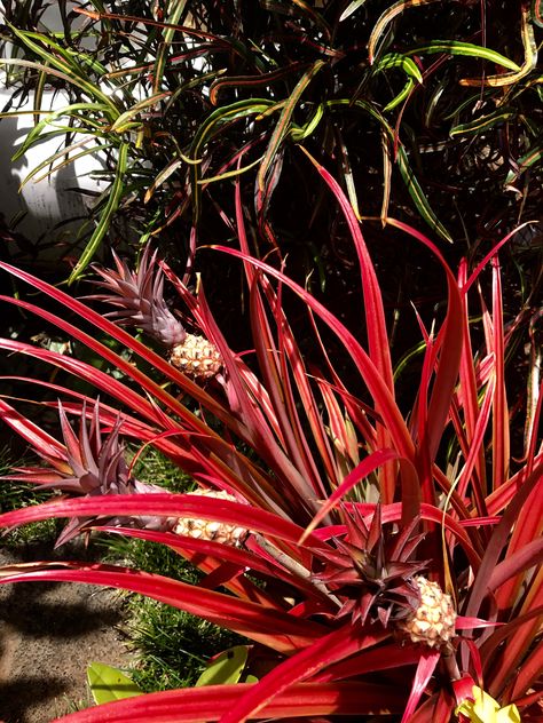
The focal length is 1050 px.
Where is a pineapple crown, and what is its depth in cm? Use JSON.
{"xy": [92, 471], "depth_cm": 92.8}
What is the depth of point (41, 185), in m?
1.667
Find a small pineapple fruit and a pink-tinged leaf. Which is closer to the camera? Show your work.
Small pineapple fruit: pixel (156, 316), depth ≈ 117.9 cm
Pink-tinged leaf: pixel (230, 696), depth ≈ 97.1 cm
Compare the depths: 97.1 < 117.9
Answer: pink-tinged leaf
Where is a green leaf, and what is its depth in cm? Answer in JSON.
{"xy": [104, 216], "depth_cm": 124.3}
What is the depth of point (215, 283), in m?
1.509
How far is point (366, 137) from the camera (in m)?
1.354
